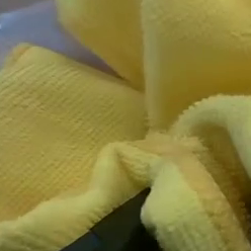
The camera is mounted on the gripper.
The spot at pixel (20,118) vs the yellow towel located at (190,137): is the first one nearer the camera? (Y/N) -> N
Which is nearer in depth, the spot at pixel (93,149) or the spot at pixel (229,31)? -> the spot at pixel (229,31)
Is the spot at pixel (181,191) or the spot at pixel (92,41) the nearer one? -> the spot at pixel (181,191)
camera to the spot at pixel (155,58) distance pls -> 101mm
